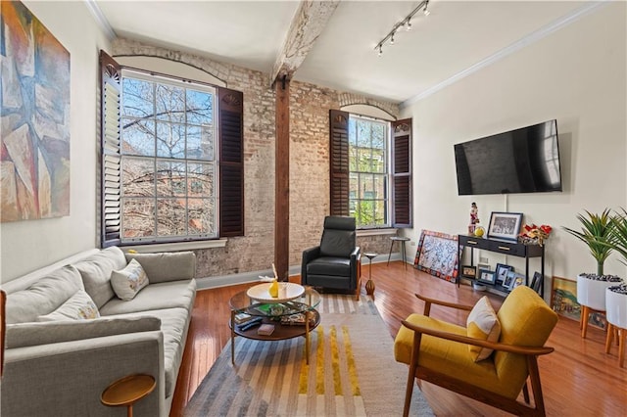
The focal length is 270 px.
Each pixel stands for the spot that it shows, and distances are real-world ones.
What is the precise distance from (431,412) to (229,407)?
125cm

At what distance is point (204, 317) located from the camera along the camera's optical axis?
2979 mm

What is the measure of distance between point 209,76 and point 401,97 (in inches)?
143

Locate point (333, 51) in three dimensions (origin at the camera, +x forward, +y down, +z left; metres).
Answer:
(3.72, -2.18, -0.28)

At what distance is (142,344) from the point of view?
1.28 meters

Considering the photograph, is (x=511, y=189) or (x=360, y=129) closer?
(x=511, y=189)

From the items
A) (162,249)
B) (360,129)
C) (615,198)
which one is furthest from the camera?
(360,129)

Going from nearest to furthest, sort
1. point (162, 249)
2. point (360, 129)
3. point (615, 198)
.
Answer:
point (615, 198)
point (162, 249)
point (360, 129)

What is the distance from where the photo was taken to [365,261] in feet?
18.0

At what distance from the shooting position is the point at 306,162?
4.77m

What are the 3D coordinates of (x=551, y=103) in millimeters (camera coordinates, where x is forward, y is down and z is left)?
(3236, -1267, -2858)

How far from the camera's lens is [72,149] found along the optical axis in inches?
96.8

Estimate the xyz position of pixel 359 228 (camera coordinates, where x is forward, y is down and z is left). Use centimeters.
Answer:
(541, 40, -92)

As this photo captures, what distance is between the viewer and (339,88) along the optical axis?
5.00 meters

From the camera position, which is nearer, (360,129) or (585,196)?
(585,196)

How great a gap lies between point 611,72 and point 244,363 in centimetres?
446

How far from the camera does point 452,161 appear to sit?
4.59 meters

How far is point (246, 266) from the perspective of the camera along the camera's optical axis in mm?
4254

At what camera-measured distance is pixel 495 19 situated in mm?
3045

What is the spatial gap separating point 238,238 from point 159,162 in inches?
60.2

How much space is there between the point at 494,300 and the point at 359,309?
1.97 meters

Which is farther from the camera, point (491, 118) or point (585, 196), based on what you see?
point (491, 118)

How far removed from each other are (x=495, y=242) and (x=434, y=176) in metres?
1.74
